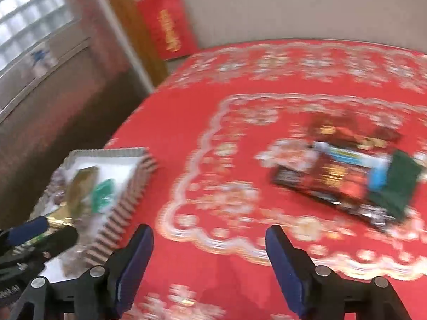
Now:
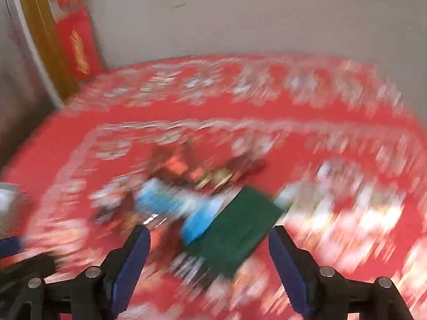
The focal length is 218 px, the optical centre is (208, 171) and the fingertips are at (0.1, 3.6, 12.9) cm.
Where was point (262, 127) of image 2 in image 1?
[387, 105]
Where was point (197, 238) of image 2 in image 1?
[375, 190]
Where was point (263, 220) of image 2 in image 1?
[413, 177]
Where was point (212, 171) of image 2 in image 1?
[369, 138]
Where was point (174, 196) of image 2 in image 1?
[350, 157]
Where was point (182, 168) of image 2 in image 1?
[350, 133]
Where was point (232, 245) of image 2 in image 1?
[397, 195]
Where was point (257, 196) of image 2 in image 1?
[405, 159]
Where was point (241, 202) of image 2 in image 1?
[397, 163]
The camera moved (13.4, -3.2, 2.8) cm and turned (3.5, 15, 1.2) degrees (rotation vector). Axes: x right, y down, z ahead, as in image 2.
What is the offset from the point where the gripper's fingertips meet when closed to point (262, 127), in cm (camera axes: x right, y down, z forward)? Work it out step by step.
Match in image 1: (387, 105)
Lens distortion: too large to triangulate
Estimated depth ≈ 29.2 cm
Right of the camera ≈ 7.6 cm
Down from the camera ≈ -6.2 cm
From the fingertips = (right, down, depth) - fingertips = (7.6, -6.2, 29.2) - (0.1, 3.6, 12.9) = (7.5, -9.8, 16.3) cm
If I closed now, would that point be between the fingertips? no
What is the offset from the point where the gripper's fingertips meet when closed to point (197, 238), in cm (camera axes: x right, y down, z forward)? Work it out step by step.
Match in image 1: (375, 190)
Lens distortion: too large to triangulate
Estimated depth ≈ 18.6 cm
Right of the camera ≈ -0.9 cm
Down from the camera ≈ 5.9 cm
From the fingertips = (right, down, depth) - fingertips = (-0.9, 5.9, 18.6) - (0.1, 3.6, 12.9) = (-1.0, 2.3, 5.7) cm
If I closed now, would that point be between the fingertips? no
